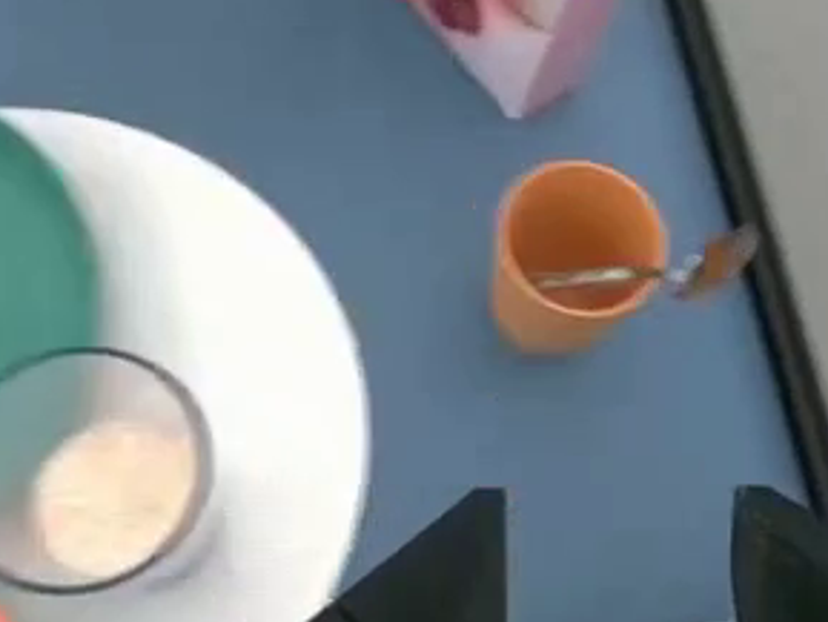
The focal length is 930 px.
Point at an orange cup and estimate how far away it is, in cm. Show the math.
Pixel: (574, 219)
Edges: (580, 161), (580, 348)
Apparent span = 348 − 161 = 187 px
Physical span ≈ 9.2 cm
Distance from the camera = focal length × physical span / apparent span = 930 × 9.2 / 187 = 45.8 cm
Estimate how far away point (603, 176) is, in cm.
44.0
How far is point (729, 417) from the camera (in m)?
0.53
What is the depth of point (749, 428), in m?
0.53
